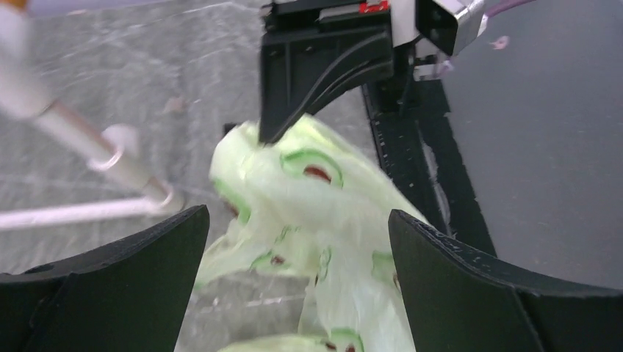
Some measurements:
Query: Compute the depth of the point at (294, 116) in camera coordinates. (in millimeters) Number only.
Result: 239
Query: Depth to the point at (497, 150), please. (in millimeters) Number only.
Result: 481
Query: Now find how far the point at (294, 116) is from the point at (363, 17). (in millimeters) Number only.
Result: 85
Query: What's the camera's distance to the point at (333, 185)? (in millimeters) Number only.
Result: 226
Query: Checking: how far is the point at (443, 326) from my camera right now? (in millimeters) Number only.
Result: 90
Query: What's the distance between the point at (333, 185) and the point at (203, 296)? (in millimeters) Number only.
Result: 299
